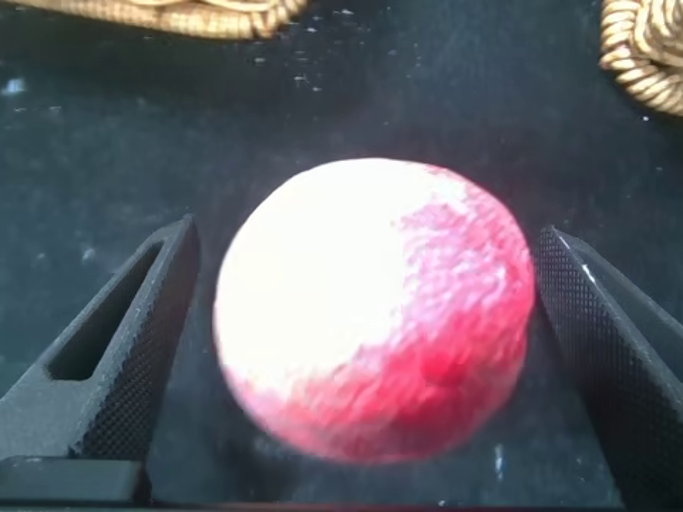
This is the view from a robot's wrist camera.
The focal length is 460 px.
Distance of point 572,168 from the lens, in centimeters? -> 13.7 cm.
Range to point 585,61, in centimeters? -> 13.6 cm.
distance point 454,73 and point 585,61
[centimeters] -> 3.8 cm.
